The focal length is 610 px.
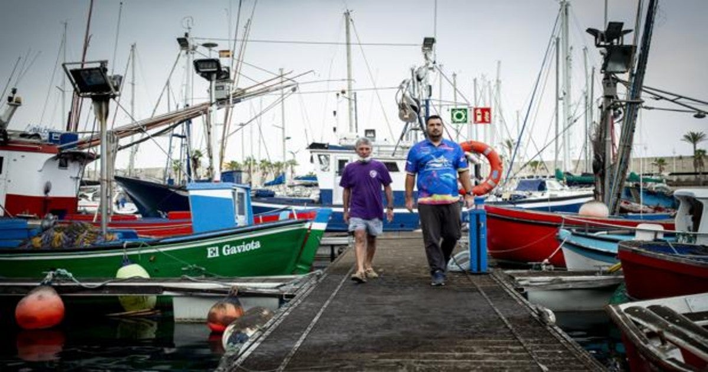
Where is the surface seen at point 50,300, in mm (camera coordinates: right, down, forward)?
(-4952, 1872, 10000)

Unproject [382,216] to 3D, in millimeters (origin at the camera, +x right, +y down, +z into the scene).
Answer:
(370, 401, 8094)

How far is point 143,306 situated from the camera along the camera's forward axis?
1099cm

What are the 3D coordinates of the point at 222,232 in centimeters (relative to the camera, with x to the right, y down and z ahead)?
(-248, 87, 1154)

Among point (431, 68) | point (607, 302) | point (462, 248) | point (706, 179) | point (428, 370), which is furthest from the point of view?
point (706, 179)

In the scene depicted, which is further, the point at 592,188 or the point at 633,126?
the point at 592,188

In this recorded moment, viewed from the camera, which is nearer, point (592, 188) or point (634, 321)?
point (634, 321)

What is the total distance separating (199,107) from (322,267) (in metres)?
6.19

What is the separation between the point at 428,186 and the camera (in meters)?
7.55

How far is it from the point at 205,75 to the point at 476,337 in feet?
33.7

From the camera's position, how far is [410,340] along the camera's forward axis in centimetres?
492

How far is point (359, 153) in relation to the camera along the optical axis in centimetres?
819

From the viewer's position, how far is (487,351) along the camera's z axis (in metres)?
4.57

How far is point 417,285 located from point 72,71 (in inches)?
312

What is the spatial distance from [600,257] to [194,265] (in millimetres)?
7819

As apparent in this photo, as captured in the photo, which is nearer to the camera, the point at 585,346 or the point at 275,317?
the point at 275,317

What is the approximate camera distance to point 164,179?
33.3m

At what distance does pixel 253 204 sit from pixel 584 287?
1531cm

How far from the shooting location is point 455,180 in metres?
7.62

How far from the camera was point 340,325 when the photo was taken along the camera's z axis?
18.1ft

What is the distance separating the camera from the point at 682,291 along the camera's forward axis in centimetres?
701

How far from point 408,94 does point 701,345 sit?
1795 cm

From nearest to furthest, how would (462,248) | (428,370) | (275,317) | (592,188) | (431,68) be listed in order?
(428,370) < (275,317) < (462,248) < (431,68) < (592,188)
